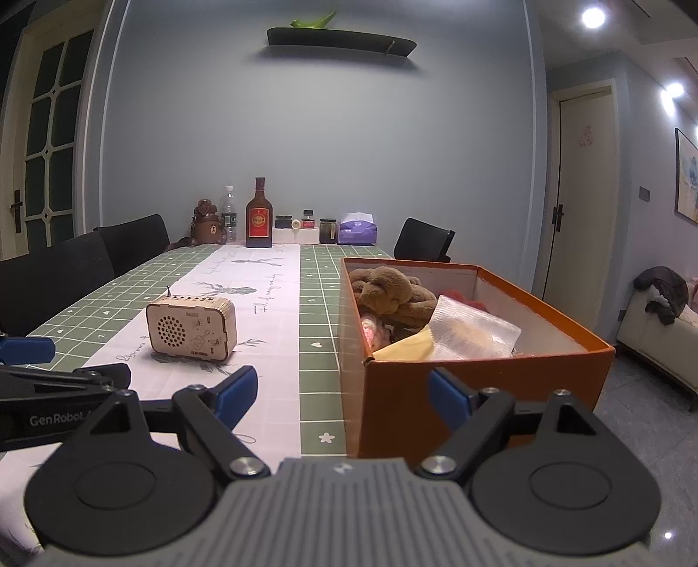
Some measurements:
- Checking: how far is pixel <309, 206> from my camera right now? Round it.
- Approximately 1.3 m
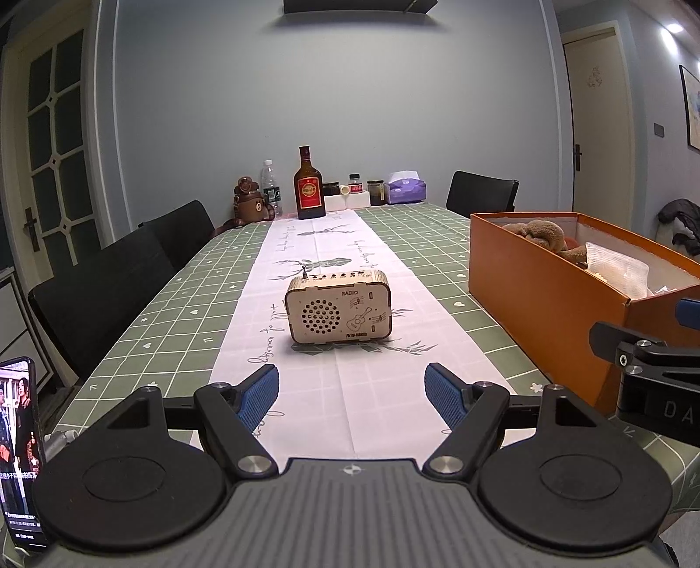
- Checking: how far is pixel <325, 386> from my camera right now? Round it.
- Approximately 0.3 m
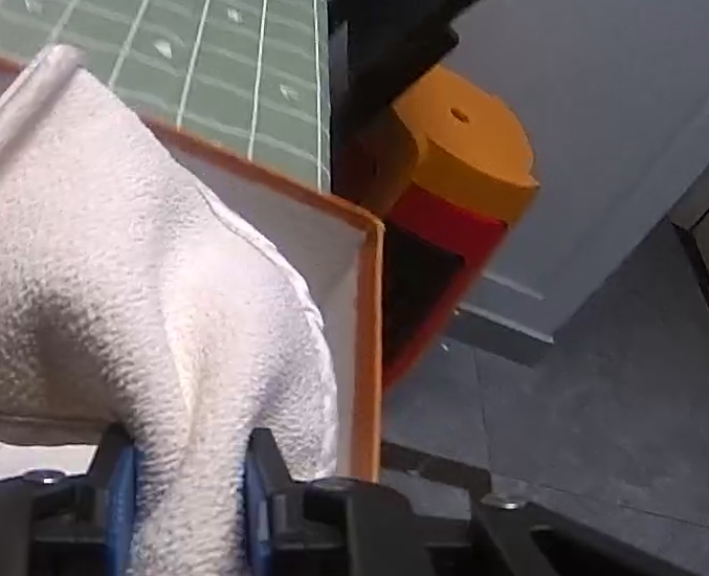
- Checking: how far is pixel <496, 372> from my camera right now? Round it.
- Approximately 1.7 m
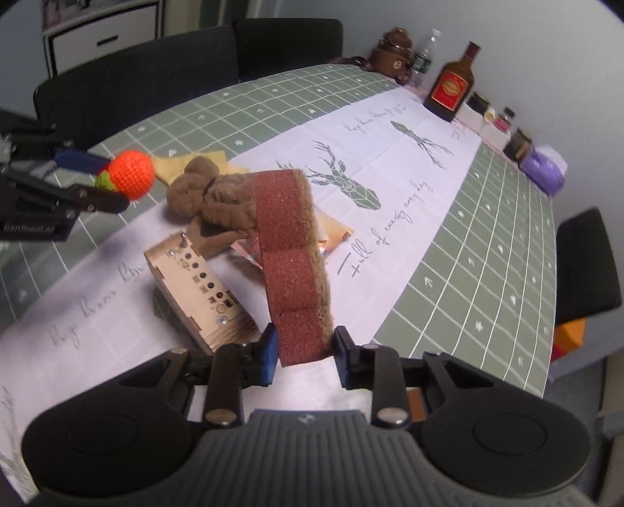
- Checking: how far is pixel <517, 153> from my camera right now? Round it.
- Approximately 0.7 m
